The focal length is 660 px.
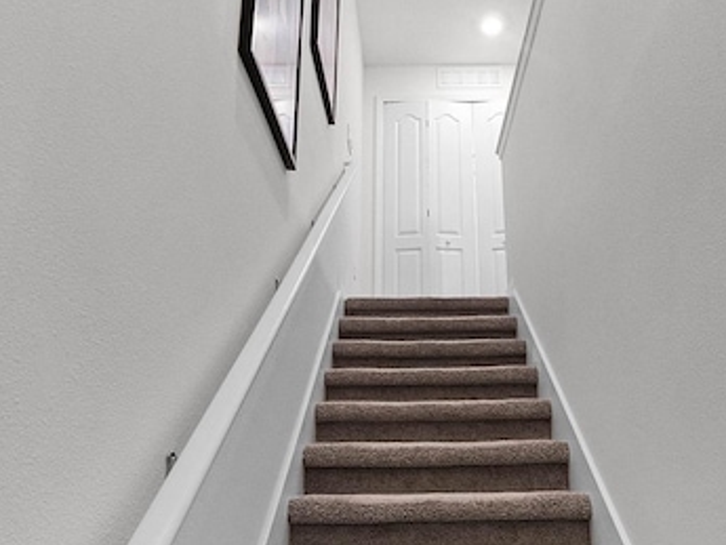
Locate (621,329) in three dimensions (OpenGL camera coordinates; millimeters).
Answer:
(649, -143, -1609)

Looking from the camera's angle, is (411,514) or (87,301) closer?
(87,301)

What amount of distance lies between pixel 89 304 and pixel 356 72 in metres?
4.71

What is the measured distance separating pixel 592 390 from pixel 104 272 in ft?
4.73

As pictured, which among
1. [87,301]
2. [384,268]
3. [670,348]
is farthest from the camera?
[384,268]

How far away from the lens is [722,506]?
41.7 inches

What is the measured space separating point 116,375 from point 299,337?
1296 millimetres

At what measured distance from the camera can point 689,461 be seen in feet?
3.92

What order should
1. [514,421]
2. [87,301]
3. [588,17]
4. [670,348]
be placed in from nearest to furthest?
[87,301] → [670,348] → [588,17] → [514,421]

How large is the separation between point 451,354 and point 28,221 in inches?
92.4

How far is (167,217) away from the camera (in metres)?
1.10

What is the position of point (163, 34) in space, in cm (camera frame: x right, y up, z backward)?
(-32, 38, -111)

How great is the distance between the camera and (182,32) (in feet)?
3.94

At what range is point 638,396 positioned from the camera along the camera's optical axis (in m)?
1.48

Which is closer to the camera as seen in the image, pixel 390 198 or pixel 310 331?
pixel 310 331

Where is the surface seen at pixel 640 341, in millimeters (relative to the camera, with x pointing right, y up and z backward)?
(637, -159, -1468)

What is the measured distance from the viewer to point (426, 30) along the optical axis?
5515mm

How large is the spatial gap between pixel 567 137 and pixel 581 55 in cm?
28

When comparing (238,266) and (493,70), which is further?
(493,70)

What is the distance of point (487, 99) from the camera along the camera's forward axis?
591 centimetres

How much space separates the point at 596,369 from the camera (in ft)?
6.01

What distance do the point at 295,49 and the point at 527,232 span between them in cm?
131

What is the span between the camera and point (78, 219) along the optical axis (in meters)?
0.81
